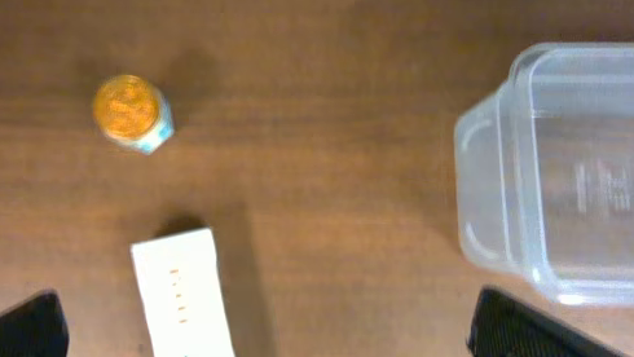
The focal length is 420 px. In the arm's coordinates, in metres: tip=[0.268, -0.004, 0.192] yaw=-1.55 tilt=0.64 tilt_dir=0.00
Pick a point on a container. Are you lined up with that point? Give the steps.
Container: at (572, 139)
Spot straight below the gripper: (265, 265)
Error right in the picture ~ 0.232 m
Error up in the picture ~ 0.094 m
Picture right, in the arm's axes = (cos(yaw), sin(yaw)) = (cos(-1.55), sin(-1.55)) = (0.021, -1.000)
Picture up, in the arm's axes = (-sin(yaw), cos(yaw)) = (1.000, 0.021)
Move = error right * picture right + error up * picture up = 0.232 * (0.021, -1.000) + 0.094 * (1.000, 0.021) = (0.099, -0.230) m
Target = tip + move = (0.268, -0.004) + (0.099, -0.230) = (0.367, -0.234) m
Distance to move = sqrt(0.099**2 + (-0.230)**2) = 0.250 m
Lined up (within 0.02 m)? 0.250 >= 0.02, so no
